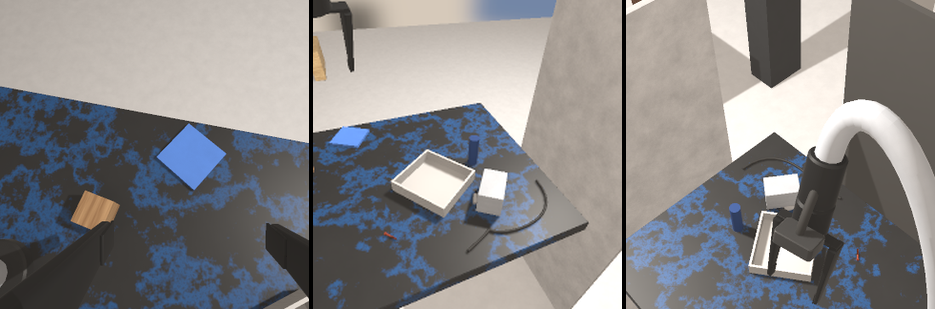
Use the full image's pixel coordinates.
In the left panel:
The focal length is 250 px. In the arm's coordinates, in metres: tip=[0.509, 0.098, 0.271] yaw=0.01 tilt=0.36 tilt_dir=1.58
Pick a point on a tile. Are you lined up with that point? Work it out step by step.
Tile: at (191, 156)
Going straight down, the gripper lands at: (177, 233)
Offset right in the picture: about 0.021 m
Offset up in the picture: about 0.117 m
Picture right, in the arm's axes = (cos(yaw), sin(yaw)) = (cos(0.01), sin(0.01)) = (1.000, 0.010)
Picture up, in the arm's axes = (-sin(yaw), cos(yaw)) = (-0.010, 1.000)
Move = offset right * picture right + offset up * picture up = 0.021 * (1.000, 0.010) + 0.117 * (-0.010, 1.000) = (0.020, 0.117) m
Goal = tip + move = (0.509, 0.098) + (0.020, 0.117) = (0.529, 0.215) m
Distance to move = sqrt(0.020^2 + 0.117^2) = 0.119 m
Lined up (within 0.02 m)? 0.119 >= 0.02, so no
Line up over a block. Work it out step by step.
Block: at (93, 210)
Going straight down, the gripper lands at: (177, 233)
Offset right in the picture: about -0.113 m
Offset up in the picture: about 0.028 m
Picture right, in the arm's axes = (cos(yaw), sin(yaw)) = (cos(0.01), sin(0.01)) = (1.000, 0.010)
Picture up, in the arm's axes = (-sin(yaw), cos(yaw)) = (-0.010, 1.000)
Move = offset right * picture right + offset up * picture up = -0.113 * (1.000, 0.010) + 0.028 * (-0.010, 1.000) = (-0.113, 0.027) m
Goal = tip + move = (0.509, 0.098) + (-0.113, 0.027) = (0.396, 0.125) m
Distance to move = sqrt((-0.113)^2 + 0.027^2) = 0.116 m
Already lined up (within 0.02 m)? 0.116 >= 0.02, so no
